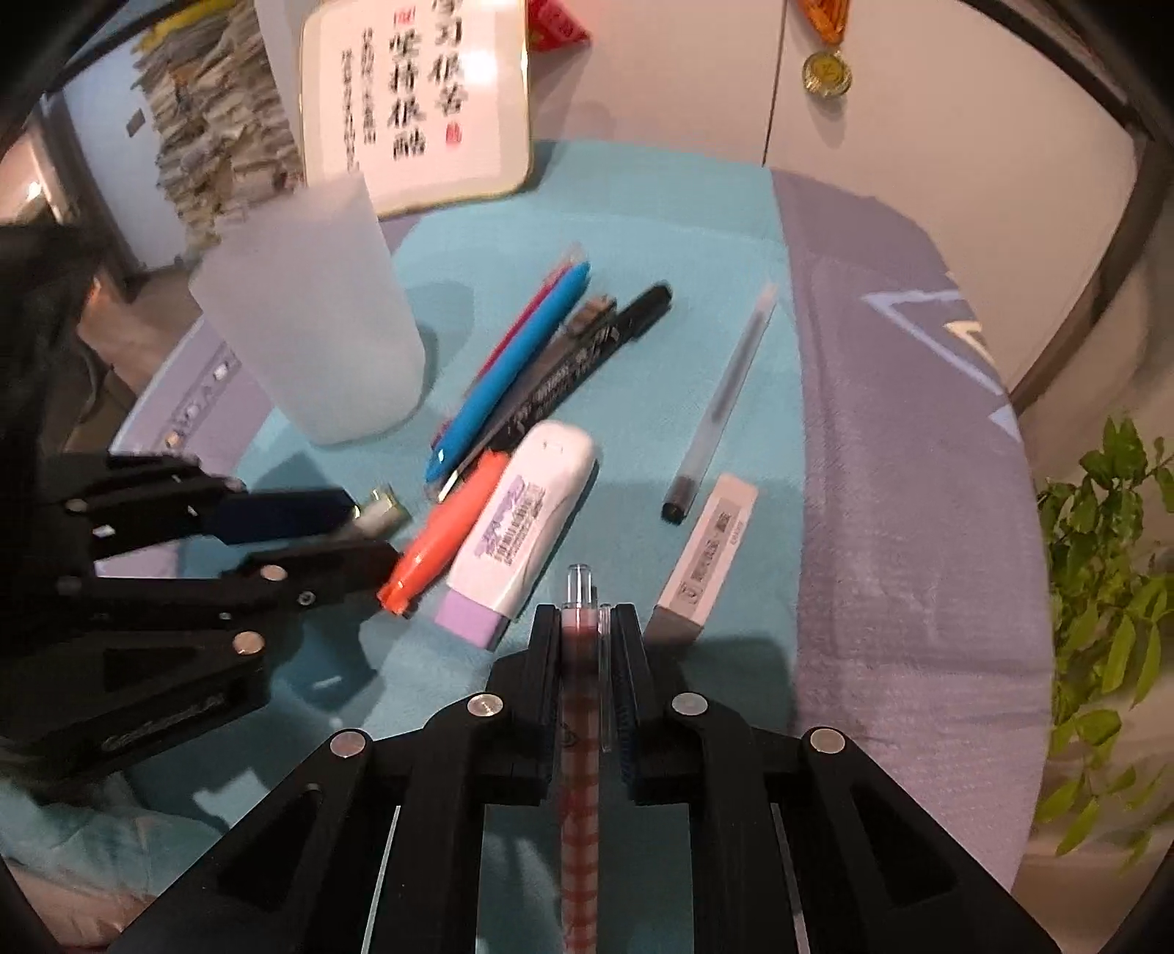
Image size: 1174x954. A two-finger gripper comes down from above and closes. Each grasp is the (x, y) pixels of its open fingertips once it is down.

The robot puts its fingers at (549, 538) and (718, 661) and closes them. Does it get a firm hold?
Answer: No

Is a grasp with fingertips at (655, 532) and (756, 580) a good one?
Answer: Yes

